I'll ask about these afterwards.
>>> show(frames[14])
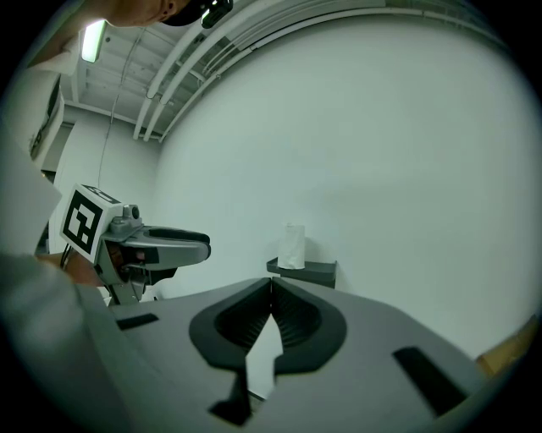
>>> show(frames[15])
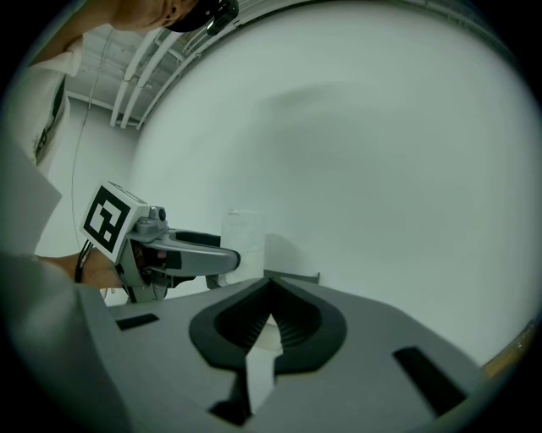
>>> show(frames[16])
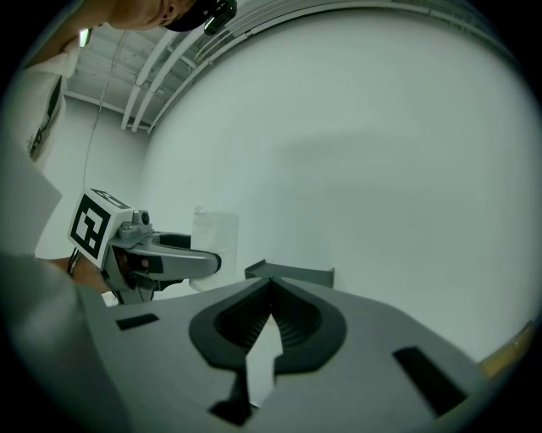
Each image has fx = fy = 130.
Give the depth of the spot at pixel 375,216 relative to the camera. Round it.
22 cm

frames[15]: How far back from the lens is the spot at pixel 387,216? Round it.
16 cm

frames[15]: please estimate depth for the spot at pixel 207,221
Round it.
32 cm

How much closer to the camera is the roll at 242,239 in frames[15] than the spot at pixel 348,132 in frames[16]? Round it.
10 cm

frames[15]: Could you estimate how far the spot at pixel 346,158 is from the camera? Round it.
19 cm

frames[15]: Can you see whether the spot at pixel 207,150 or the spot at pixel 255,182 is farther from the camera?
The spot at pixel 207,150

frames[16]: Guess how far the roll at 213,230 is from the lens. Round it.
14 cm

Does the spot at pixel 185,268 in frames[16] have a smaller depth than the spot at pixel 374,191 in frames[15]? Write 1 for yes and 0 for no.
1

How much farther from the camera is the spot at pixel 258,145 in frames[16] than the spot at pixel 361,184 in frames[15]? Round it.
18 cm

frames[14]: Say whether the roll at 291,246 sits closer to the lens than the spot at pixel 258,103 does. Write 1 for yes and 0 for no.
1

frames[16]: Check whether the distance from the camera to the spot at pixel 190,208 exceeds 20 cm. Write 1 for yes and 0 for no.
1

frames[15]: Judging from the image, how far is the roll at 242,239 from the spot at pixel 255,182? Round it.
15 cm

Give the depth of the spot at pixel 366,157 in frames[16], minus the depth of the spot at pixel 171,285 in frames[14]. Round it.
-64 cm

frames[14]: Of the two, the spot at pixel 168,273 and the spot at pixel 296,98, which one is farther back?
The spot at pixel 296,98

